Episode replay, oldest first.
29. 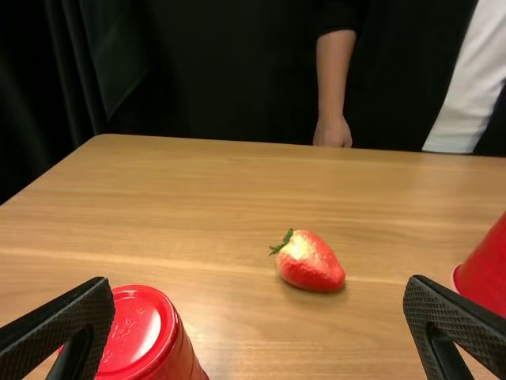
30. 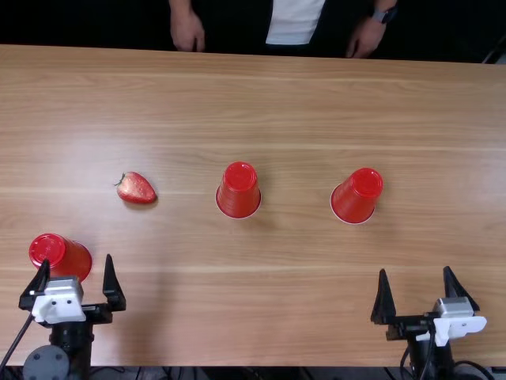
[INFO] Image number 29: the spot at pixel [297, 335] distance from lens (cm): 28.8
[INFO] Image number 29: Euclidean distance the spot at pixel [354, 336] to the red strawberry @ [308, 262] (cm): 7.9
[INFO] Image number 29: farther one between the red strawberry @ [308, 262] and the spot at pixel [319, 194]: spot at pixel [319, 194]
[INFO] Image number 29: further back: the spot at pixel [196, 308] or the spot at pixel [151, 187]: spot at pixel [151, 187]
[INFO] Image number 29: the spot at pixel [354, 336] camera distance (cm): 28.8
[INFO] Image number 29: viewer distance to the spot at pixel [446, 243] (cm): 40.0
